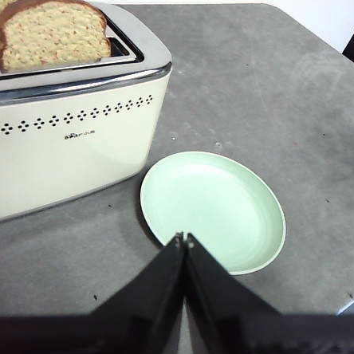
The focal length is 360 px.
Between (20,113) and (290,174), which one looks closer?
(20,113)

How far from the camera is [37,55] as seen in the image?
32.9cm

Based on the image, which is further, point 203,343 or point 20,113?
point 20,113

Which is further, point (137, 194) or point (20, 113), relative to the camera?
point (137, 194)

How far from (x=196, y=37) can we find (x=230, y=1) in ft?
0.978

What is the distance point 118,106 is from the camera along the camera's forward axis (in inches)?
14.44

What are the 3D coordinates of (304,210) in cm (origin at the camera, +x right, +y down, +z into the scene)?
(19.5, 5.2, 55.3)

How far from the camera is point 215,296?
8.7cm

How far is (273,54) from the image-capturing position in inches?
35.97

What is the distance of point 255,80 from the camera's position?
798 mm

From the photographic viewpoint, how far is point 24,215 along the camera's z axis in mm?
434

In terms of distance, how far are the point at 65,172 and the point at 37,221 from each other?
80 millimetres

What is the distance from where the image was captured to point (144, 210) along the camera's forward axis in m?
0.460

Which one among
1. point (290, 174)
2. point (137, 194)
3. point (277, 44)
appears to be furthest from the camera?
point (277, 44)

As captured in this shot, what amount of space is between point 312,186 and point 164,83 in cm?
33.5

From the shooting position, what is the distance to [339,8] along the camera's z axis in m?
1.430

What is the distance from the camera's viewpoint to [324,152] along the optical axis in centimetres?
67.2

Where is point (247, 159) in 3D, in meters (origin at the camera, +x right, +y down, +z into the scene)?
(0.118, -0.030, 0.603)

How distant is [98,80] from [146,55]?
7.4 centimetres

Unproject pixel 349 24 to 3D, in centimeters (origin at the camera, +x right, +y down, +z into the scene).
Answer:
(74.9, -66.4, 155.7)

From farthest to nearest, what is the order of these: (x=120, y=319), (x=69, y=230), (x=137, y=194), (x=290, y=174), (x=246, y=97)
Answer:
(x=246, y=97), (x=290, y=174), (x=137, y=194), (x=69, y=230), (x=120, y=319)

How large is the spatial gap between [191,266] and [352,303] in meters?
0.441

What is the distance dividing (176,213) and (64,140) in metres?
0.189
